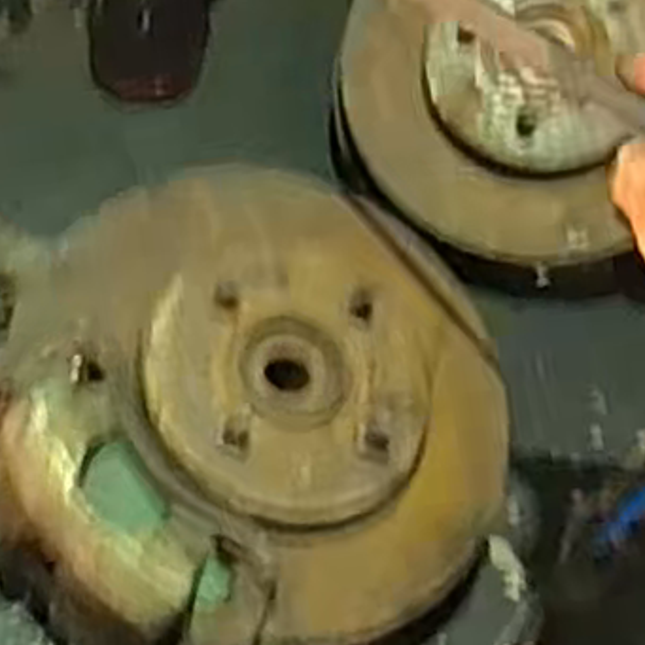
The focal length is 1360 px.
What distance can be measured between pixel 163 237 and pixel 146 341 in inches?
2.81

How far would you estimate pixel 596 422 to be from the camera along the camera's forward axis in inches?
33.03

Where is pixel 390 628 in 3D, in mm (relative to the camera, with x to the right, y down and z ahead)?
(33, 149, 666)

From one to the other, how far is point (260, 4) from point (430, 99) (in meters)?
0.247

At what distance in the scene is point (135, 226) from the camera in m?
0.706

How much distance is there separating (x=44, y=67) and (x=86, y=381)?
44.7 cm

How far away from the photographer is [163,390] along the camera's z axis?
2.128 feet

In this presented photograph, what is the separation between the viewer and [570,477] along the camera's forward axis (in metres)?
0.804

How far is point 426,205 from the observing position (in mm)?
883

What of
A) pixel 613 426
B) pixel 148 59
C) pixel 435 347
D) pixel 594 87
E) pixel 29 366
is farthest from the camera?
pixel 148 59

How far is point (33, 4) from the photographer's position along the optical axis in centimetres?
103.8

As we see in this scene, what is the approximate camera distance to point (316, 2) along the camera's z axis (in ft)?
3.445

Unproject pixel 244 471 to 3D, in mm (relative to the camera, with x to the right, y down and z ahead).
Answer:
(-37, 71, 647)

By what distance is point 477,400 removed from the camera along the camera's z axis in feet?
2.405

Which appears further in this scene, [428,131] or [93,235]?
[428,131]

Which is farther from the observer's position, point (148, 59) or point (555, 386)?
point (148, 59)

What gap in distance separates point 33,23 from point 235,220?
0.395m

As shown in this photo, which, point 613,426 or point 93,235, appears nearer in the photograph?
point 93,235

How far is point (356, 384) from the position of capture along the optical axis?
686 mm

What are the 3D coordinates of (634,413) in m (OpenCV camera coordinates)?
(0.190, 0.055, 0.838)

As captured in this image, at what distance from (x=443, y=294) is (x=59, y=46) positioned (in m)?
0.425

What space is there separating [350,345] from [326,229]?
77 mm

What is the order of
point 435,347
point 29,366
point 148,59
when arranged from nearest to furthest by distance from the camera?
point 29,366, point 435,347, point 148,59
